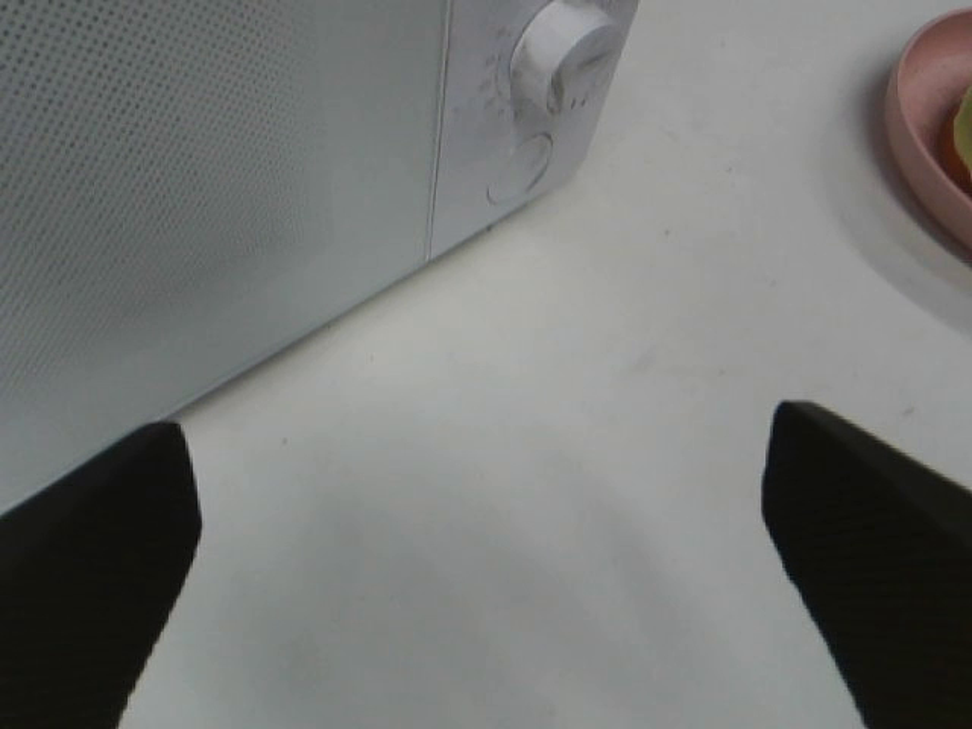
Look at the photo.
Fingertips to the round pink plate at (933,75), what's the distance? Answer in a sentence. The round pink plate at (933,75) sits 40.6 centimeters from the gripper's fingertips.
